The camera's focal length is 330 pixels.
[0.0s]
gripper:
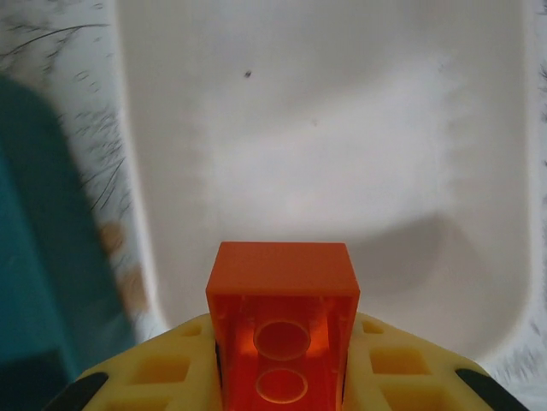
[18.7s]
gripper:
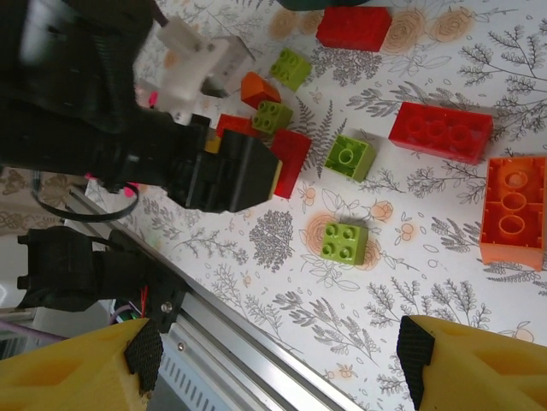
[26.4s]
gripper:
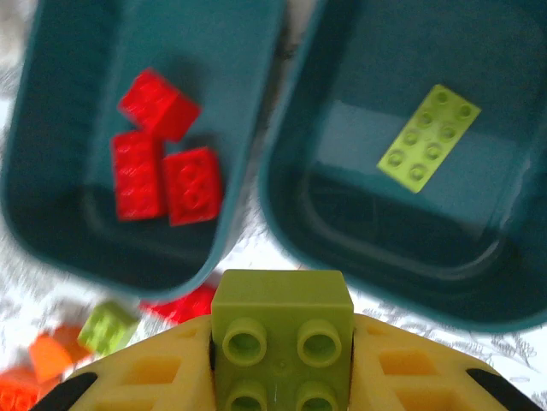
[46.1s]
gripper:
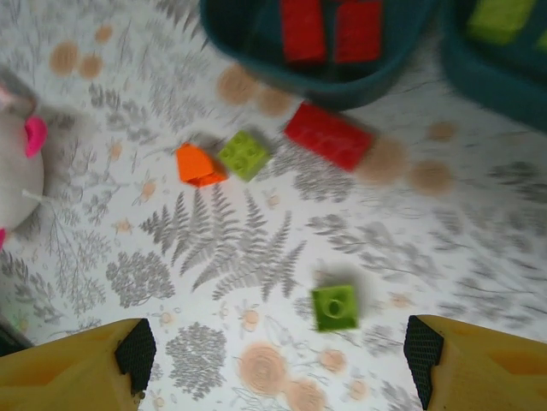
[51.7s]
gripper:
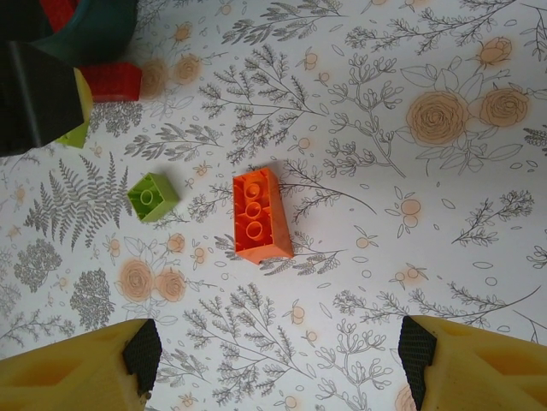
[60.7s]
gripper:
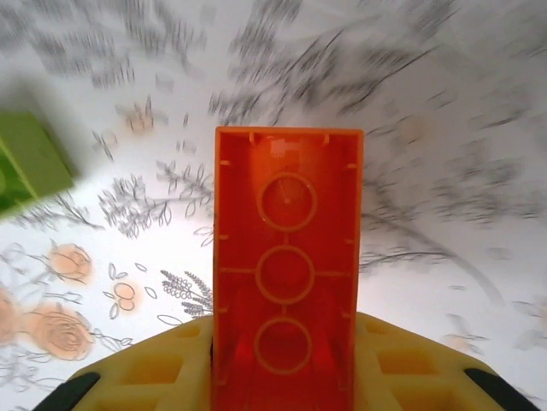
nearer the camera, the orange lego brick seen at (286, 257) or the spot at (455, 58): The orange lego brick seen at (286, 257)
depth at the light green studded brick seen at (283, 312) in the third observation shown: 7.3 centimetres
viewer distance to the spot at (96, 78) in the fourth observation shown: 35.5 centimetres
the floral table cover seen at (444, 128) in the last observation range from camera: 11.3 centimetres
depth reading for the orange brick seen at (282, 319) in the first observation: 6.7 centimetres
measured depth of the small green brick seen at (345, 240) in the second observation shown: 27.2 centimetres
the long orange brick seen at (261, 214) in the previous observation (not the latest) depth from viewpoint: 24.6 centimetres
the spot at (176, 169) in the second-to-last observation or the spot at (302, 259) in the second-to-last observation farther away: The spot at (176, 169) in the second-to-last observation
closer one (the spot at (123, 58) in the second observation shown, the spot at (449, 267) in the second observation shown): The spot at (123, 58) in the second observation shown
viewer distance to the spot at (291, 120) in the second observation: 35.4 centimetres
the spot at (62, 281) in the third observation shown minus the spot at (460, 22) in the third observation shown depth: 6.6 centimetres
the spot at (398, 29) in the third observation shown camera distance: 22.5 centimetres
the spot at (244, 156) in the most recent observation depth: 7.5 centimetres
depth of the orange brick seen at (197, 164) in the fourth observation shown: 27.6 centimetres
